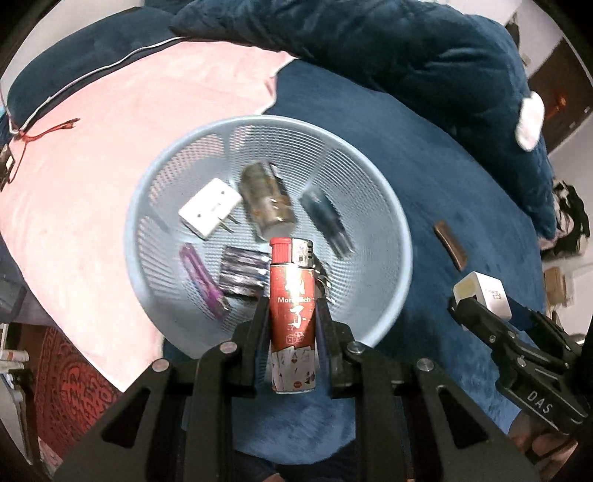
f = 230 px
[request] Point to a red lighter.
[reply] (x=292, y=307)
